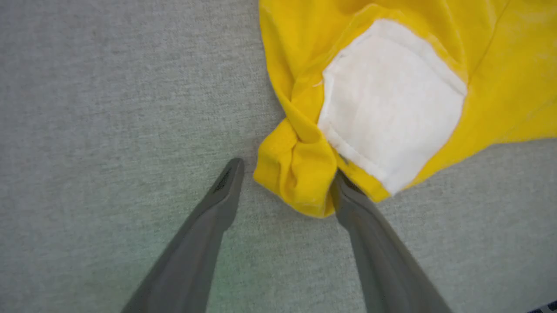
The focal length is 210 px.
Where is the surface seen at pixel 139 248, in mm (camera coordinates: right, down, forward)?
(-62, 45, 93)

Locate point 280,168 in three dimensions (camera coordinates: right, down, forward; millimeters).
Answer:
(1, 8, 87)

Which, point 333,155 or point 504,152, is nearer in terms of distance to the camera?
point 333,155

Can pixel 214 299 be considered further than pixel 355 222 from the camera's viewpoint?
Yes

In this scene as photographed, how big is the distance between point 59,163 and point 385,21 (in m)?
0.160

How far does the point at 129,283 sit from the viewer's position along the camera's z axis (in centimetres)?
9.2

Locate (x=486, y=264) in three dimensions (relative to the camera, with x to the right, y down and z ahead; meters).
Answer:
(0.115, 0.064, 0.109)

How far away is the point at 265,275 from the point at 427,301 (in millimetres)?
69

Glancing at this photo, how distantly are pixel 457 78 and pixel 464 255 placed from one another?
92 millimetres

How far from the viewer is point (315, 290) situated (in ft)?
0.326

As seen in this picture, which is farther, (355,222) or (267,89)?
(267,89)

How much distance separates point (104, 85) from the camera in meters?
0.094

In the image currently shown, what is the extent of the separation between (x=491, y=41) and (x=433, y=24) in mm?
32

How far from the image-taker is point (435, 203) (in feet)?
0.344

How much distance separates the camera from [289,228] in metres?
0.098

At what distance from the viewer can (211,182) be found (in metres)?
0.095

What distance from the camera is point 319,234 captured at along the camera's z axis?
10.0 cm

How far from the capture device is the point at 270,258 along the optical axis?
0.321ft

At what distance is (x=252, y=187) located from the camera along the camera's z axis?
0.097 metres

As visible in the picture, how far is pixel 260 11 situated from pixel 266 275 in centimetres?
12.4

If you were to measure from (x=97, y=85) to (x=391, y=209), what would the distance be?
0.492 feet
